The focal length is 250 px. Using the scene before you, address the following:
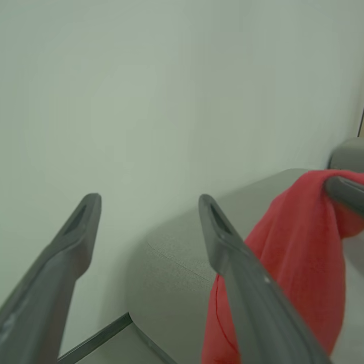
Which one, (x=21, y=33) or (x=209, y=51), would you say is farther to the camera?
(x=209, y=51)

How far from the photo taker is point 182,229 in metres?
0.606

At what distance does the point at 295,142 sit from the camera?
1.318 metres

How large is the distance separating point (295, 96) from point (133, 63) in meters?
0.882

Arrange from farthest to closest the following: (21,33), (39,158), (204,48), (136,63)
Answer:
(204,48)
(136,63)
(39,158)
(21,33)

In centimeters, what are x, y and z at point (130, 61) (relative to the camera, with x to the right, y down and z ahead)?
(-10.6, -24.7, 50.6)

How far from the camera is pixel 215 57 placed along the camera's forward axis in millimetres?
699

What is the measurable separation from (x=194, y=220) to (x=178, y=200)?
0.400 feet

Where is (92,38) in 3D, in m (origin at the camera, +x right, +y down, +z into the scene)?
(-0.160, -0.258, 0.431)

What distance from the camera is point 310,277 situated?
13.0 centimetres

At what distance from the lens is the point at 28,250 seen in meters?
0.445

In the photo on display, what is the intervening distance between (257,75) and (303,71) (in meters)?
0.402

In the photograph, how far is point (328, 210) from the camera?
138 millimetres

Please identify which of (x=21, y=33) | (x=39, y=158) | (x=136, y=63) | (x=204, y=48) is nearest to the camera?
(x=21, y=33)

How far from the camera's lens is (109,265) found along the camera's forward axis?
620 millimetres

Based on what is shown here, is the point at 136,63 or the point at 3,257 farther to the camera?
the point at 136,63

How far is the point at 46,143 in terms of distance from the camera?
0.425m

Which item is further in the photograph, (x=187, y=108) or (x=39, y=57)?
(x=187, y=108)

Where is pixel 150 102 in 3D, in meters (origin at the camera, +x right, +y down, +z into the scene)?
(-0.072, -0.184, 0.576)

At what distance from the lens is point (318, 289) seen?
12.9 cm

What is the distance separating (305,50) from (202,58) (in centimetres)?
68.6

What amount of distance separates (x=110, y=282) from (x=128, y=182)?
0.917 ft

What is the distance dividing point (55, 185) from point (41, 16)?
11.28 inches
